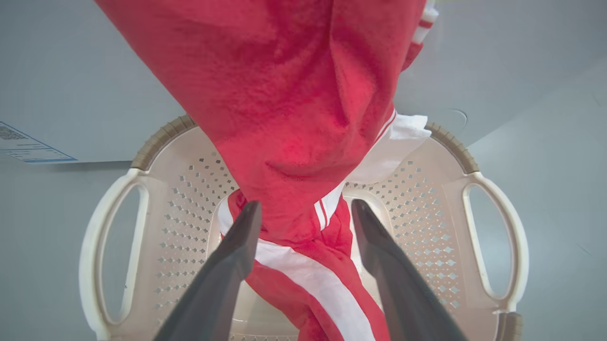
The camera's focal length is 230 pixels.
Report the depth value at point (441, 143). Answer in centimetres. -> Point (441, 143) sits about 18.9 cm away.
